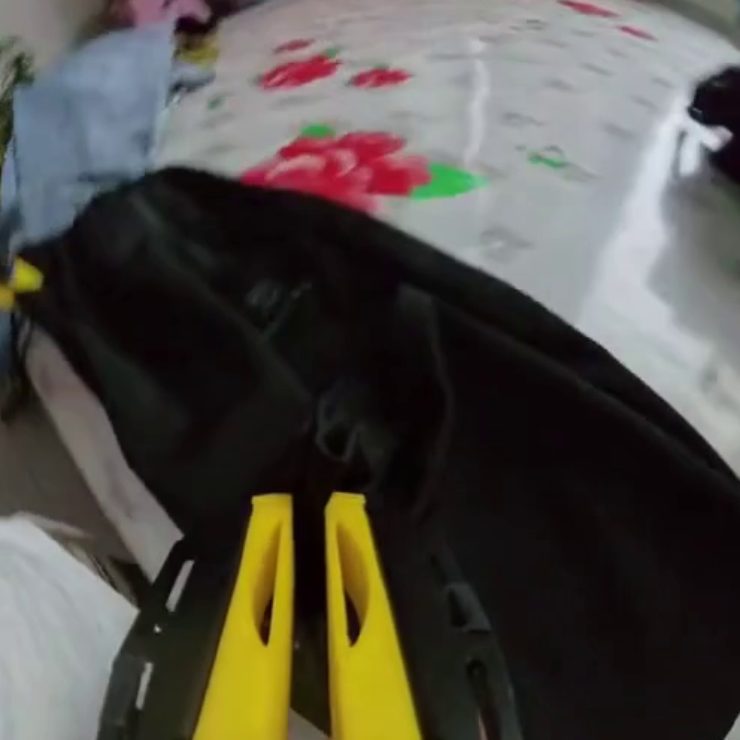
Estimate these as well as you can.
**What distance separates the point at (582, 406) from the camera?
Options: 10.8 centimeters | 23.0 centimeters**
23.0 centimeters

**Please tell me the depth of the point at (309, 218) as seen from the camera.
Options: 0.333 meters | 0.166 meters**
0.333 meters

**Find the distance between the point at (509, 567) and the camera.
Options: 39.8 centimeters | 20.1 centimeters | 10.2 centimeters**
20.1 centimeters

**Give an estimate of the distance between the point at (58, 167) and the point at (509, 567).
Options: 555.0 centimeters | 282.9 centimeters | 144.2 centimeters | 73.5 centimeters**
73.5 centimeters

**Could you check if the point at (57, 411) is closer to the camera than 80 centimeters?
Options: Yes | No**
Yes

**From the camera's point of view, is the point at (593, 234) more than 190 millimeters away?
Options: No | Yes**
Yes

